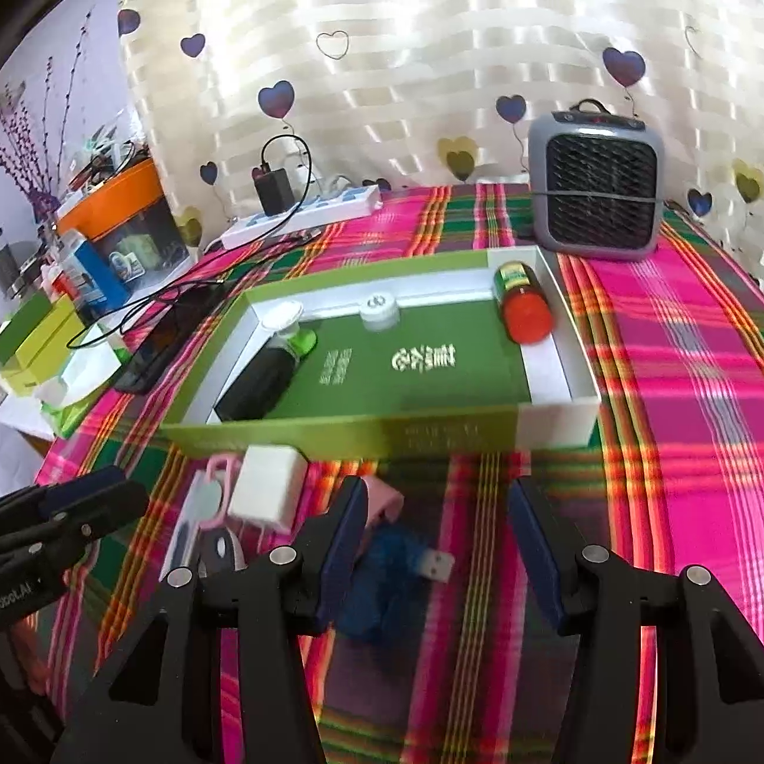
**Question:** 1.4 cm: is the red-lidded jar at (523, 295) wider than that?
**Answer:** yes

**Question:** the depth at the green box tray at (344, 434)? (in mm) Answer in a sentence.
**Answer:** From the viewpoint of this photo, the green box tray at (344, 434) is 164 mm away.

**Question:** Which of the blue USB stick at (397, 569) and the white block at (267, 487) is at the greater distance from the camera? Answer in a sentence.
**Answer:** As for the blue USB stick at (397, 569) and the white block at (267, 487), the farther away is the white block.

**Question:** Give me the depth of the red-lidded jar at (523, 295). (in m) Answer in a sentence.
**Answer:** The depth of the red-lidded jar at (523, 295) is 0.207 m.

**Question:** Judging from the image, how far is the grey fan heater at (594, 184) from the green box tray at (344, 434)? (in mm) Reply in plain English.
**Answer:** Straight-line distance, the grey fan heater at (594, 184) to the green box tray at (344, 434): 261 mm.

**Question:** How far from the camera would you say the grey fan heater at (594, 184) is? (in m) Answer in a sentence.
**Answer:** The grey fan heater at (594, 184) appears at a camera distance of 0.234 m.

